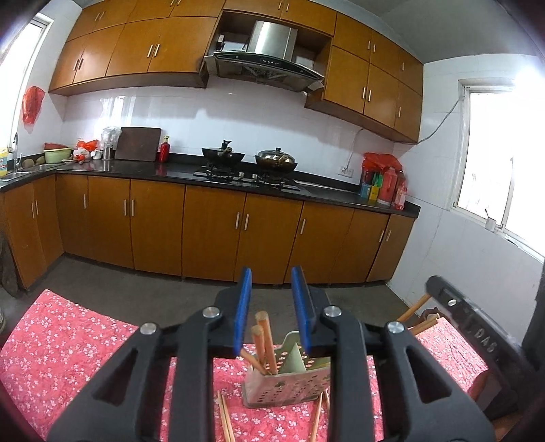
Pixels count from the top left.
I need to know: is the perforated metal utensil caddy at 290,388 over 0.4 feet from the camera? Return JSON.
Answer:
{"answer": true}
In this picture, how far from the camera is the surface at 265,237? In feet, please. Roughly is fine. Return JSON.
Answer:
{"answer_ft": 5}
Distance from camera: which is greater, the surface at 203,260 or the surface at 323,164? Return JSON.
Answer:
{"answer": "surface at 323,164"}
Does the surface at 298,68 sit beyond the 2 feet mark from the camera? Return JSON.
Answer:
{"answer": true}
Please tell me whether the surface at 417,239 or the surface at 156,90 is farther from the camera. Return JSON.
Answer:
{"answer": "surface at 417,239"}
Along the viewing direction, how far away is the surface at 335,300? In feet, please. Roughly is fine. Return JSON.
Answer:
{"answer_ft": 5}
